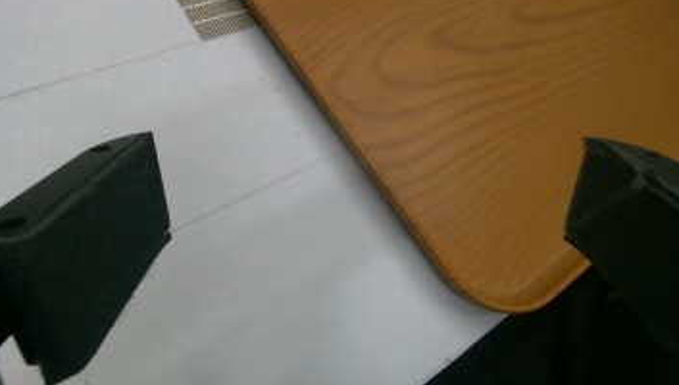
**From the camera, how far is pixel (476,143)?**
8.9 inches

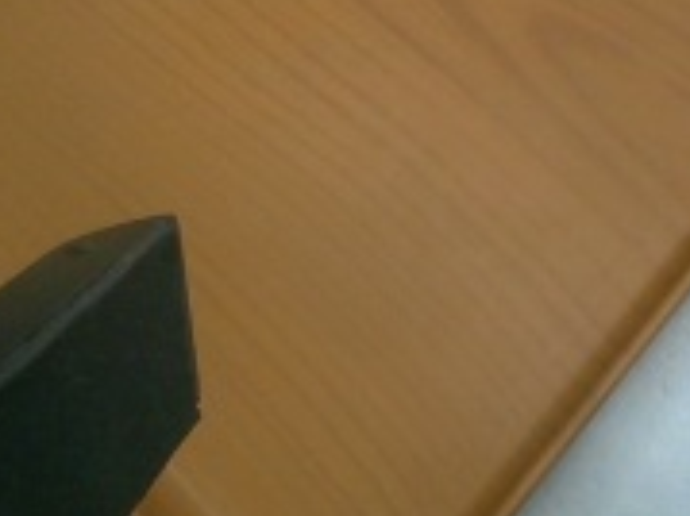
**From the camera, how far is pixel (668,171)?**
7.2 inches

